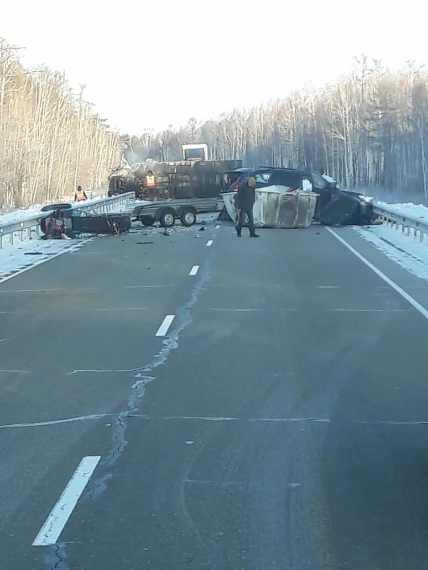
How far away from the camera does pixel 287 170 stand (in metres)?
33.8

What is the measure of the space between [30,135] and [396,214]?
49553 millimetres

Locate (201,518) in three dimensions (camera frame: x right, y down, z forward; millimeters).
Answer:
(-75, 1353, 5594)

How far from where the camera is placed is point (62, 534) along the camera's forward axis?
5.34m

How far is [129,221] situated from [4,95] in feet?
145

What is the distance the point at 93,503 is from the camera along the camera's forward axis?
5.87 m

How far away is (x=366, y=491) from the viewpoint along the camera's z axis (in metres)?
6.08

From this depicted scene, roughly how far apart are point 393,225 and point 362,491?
28103 mm

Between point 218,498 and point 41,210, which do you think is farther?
point 41,210

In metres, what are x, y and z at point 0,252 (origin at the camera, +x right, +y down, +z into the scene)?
(-5.61, -0.86, 25.36)

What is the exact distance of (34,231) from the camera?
3338 centimetres

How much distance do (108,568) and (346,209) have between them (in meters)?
30.0

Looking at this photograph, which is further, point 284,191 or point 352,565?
point 284,191

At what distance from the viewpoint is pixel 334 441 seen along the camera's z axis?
7285mm

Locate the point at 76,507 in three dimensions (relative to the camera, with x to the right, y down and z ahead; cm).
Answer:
(-83, 134, 580)

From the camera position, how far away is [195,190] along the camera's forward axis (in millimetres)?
50844

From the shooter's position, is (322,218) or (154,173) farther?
(154,173)

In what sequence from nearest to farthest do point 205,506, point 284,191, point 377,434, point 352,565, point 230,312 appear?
point 352,565
point 205,506
point 377,434
point 230,312
point 284,191

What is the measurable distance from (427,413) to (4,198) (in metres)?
57.5

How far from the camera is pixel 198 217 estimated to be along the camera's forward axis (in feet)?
140

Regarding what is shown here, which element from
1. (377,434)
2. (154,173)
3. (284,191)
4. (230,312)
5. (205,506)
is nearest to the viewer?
(205,506)

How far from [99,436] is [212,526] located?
7.15 feet

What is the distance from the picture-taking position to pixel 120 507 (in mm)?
5789
